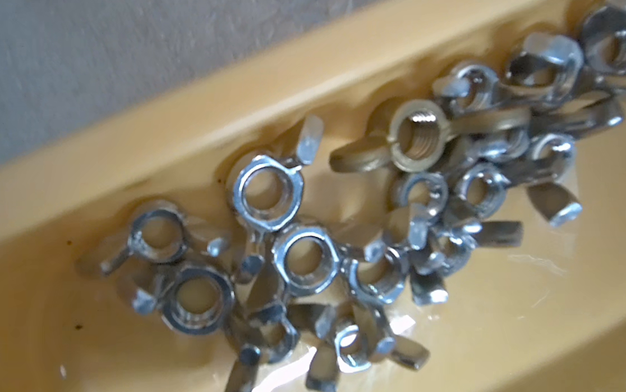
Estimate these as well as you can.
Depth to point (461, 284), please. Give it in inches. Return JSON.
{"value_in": 4.9}
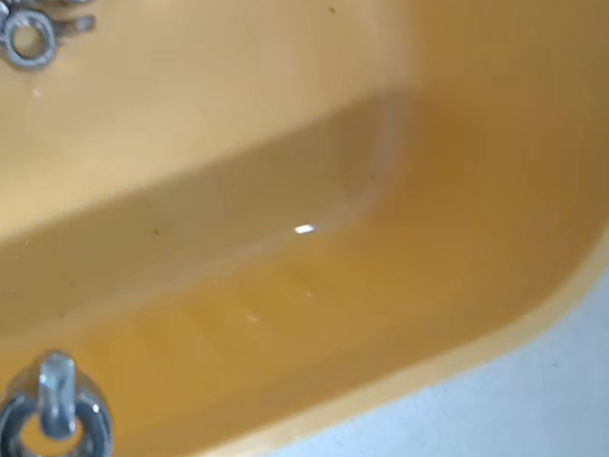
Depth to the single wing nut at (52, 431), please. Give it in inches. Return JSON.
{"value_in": 3.6}
